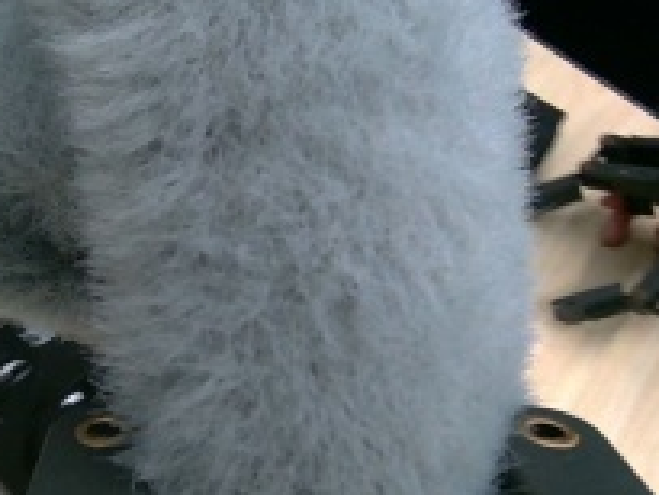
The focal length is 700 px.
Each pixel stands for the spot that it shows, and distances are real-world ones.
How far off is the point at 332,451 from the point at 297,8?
0.129 feet

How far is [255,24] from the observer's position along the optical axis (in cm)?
6.1

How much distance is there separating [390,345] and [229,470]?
1.9cm

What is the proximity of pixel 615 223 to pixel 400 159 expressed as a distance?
479 mm

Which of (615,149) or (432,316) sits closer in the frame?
(432,316)

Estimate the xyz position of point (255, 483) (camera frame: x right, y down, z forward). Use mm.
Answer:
(-7, 22, 63)

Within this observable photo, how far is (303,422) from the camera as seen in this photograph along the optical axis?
6.3 cm

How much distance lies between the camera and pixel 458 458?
6.9 centimetres

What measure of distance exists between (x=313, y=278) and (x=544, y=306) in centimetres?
42.7

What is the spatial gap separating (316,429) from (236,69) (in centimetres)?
3.3

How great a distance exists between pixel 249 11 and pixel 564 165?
531 millimetres

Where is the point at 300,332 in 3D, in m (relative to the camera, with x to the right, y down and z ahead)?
(-0.003, 0.008, 0.063)

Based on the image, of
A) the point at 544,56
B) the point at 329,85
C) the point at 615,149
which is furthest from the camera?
the point at 544,56

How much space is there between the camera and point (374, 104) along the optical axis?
0.211 ft

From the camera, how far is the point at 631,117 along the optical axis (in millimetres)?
621

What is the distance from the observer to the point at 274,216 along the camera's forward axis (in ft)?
0.204

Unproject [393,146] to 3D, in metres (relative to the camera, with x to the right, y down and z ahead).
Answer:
(0.006, -0.009, 0.065)

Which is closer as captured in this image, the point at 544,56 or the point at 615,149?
the point at 615,149

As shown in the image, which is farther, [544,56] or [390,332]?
[544,56]

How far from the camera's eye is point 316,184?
0.205 feet

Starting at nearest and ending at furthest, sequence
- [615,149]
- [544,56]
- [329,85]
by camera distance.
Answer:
[329,85] → [615,149] → [544,56]

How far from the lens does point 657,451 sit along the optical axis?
0.426 metres

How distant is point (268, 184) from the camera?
62 millimetres
